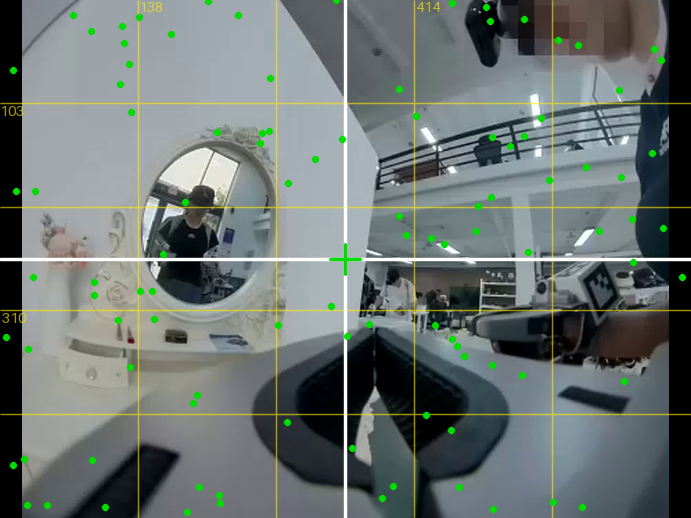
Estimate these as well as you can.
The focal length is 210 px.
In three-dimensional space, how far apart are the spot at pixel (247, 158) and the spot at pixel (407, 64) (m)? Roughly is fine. 4.5
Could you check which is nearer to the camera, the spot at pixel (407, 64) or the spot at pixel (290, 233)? spot at pixel (290, 233)
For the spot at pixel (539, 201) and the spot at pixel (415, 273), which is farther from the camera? spot at pixel (415, 273)
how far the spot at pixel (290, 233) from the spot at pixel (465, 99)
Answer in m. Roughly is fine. 5.1
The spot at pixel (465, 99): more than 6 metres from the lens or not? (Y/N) N.
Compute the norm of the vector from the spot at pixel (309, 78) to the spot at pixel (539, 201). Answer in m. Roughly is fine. 3.1
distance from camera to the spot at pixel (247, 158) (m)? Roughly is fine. 0.7
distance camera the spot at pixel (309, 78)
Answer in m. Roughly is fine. 0.9
